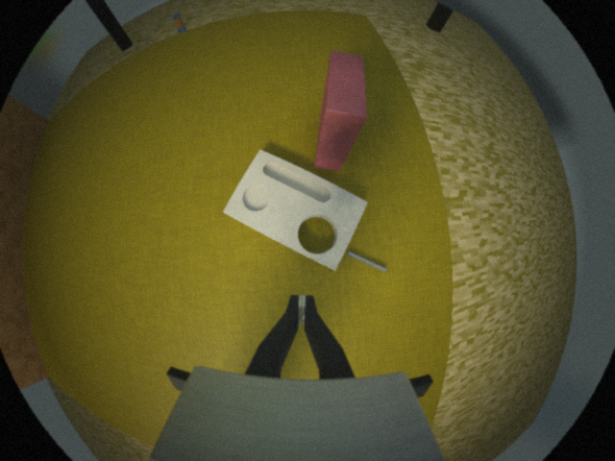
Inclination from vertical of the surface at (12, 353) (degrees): 0 deg
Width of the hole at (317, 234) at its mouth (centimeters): 4.7 centimetres
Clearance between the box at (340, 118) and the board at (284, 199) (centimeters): 1.5 centimetres
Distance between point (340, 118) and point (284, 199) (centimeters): 11.9 centimetres
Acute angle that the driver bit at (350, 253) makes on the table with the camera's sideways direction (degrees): 25 deg
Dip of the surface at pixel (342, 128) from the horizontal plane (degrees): 90 deg
